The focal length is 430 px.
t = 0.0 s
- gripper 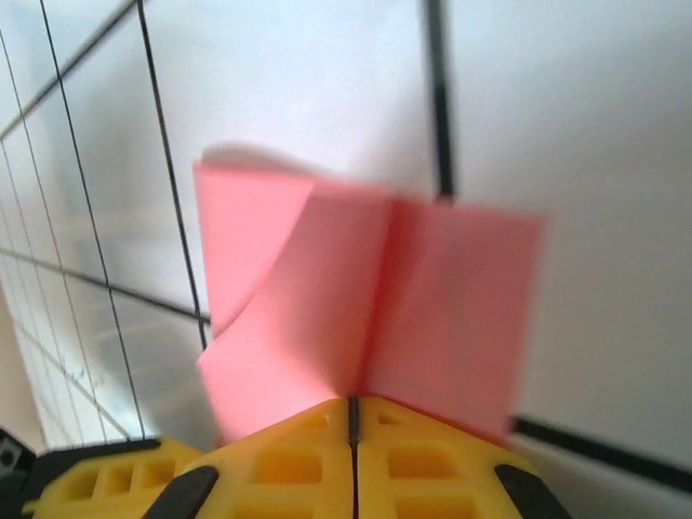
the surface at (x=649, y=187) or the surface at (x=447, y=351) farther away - The surface at (x=447, y=351).
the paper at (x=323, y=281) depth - 92 millimeters.
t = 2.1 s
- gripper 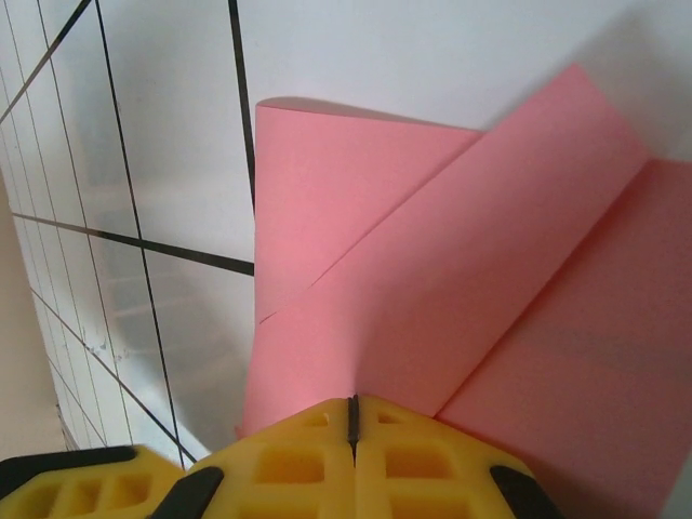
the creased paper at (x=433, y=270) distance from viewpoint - 73 millimeters.
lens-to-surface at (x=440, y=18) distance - 62 millimeters.
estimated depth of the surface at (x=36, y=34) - 249 millimeters.
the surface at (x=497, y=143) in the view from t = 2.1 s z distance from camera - 60 millimeters.
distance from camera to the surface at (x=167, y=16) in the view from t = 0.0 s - 116 millimeters.
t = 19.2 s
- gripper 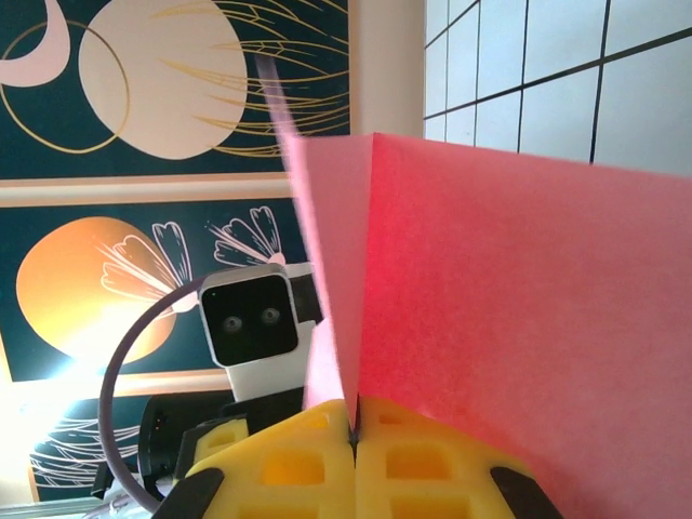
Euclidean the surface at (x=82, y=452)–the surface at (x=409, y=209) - 962 millimeters.
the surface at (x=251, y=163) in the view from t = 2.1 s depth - 108 millimeters.
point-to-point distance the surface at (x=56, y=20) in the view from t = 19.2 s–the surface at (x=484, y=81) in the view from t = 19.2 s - 633 millimeters.
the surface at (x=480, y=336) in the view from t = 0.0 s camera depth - 70 millimeters.
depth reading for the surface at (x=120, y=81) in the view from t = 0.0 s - 148 millimeters.
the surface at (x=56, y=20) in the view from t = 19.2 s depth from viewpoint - 632 millimeters.
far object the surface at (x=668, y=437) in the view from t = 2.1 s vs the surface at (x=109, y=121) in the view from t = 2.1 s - The surface at (x=109, y=121) in the view from t = 2.1 s.
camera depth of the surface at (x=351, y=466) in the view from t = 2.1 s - 64 millimeters.
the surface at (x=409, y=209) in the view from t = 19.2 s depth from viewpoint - 72 millimeters.
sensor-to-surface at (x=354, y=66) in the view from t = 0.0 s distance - 75 millimeters.
